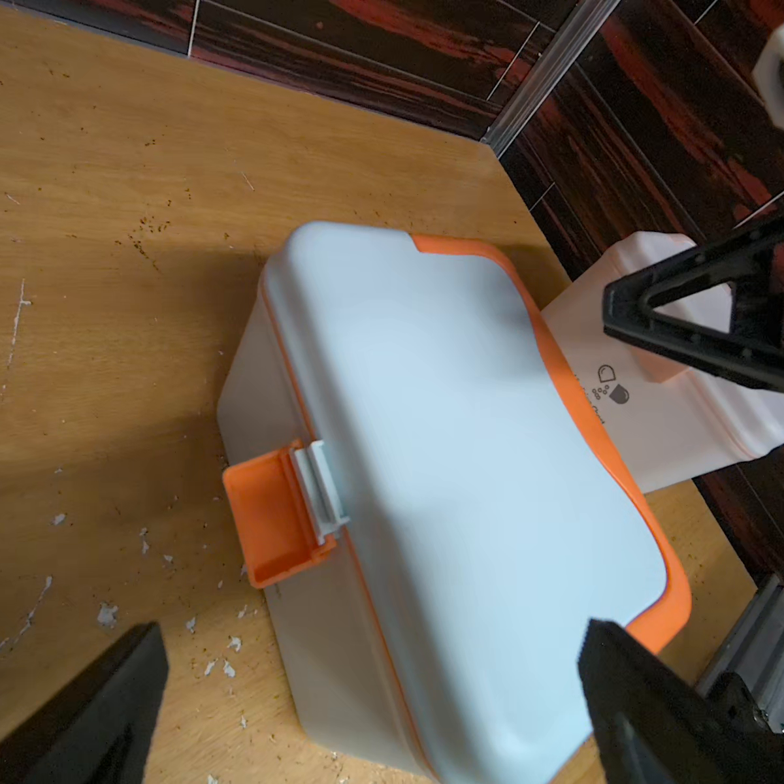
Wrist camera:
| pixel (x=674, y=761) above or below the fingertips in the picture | Below. |
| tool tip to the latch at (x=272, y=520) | 6 centimetres. |
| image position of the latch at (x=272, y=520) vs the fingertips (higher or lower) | Higher. |
